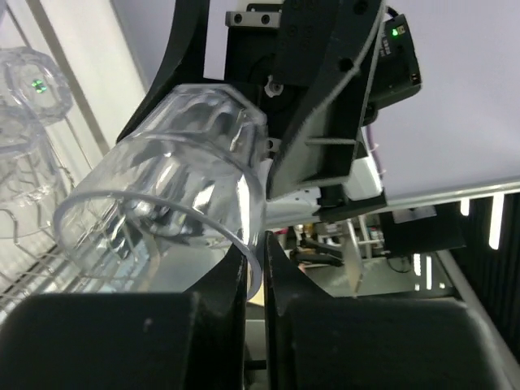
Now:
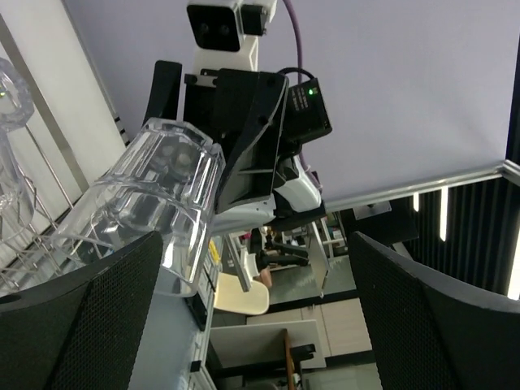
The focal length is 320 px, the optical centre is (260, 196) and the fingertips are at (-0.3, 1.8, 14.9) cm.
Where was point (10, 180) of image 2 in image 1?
[47, 172]
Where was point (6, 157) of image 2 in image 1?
[43, 150]
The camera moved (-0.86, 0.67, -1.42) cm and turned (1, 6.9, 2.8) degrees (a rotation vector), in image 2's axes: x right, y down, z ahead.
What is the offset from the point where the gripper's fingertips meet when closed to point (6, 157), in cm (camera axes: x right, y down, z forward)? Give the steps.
Match in image 1: (43, 150)
Lens distortion: small
Corrected for the turn = (43, 150) rotated by (-1, -6.9, -2.8) degrees = (-20, 164)
Shift in x = -20 - 6 = -26 px
Pixels from centre = -20 - 260 = -280 px
Depth = (focal length · move right - pixels from centre · move ahead) / shift = (320 · (-0.86) - (-280) · (-1.42)) / (-26) = (-275.2 - 397.6) / (-26) = -672.8 / (-26) = 25.9 cm
Right of the camera ≈ -20.9 cm
Down from the camera ≈ -3.3 cm
From the fingertips = (right, down, depth) - fingertips = (-20.9, -3.3, 25.9) - (-0.3, 1.8, 14.9) = (-20.6, -5.1, 11.0) cm
Between the fingers? no
